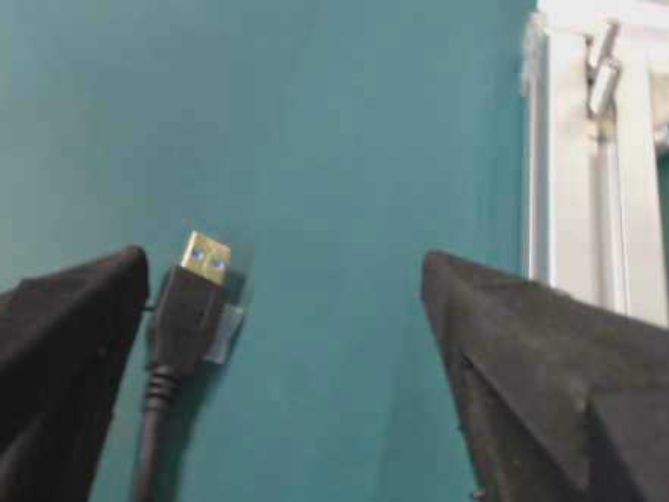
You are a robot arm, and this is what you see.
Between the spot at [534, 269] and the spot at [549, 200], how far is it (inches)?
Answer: 0.7
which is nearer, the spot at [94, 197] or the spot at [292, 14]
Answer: spot at [94, 197]
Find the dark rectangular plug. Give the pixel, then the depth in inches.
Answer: [191, 296], 9.4 inches
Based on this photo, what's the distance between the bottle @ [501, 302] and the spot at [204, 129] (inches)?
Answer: No bottle in view
